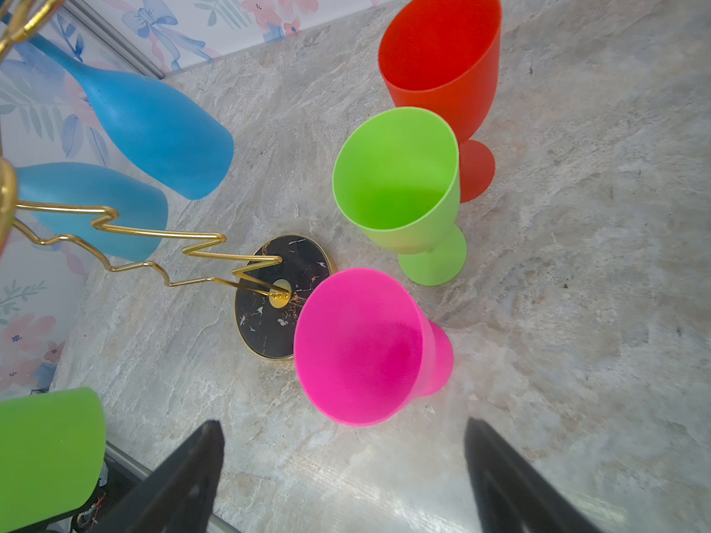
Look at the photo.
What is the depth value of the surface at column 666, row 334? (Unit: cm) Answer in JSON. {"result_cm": 24.8}
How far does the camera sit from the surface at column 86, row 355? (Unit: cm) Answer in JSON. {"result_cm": 55.3}
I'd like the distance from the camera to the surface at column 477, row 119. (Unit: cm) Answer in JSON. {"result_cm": 23.9}
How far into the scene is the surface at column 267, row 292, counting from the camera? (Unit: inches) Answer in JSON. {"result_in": 15.4}
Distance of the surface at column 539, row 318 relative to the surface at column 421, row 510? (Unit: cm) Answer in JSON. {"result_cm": 20.1}
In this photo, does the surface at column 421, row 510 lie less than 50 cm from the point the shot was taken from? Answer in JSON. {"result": true}
